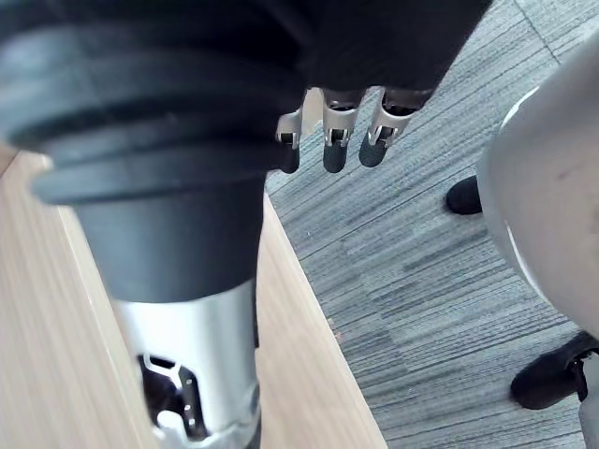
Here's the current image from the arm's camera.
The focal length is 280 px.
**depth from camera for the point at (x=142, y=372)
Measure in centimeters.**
6.0cm

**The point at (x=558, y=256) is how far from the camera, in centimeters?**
16.2cm

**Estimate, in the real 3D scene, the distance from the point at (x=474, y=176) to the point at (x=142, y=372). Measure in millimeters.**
592mm

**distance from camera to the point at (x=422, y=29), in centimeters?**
6.1cm

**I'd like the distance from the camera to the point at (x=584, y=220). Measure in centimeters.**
14.4cm

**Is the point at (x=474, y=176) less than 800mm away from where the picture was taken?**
Yep

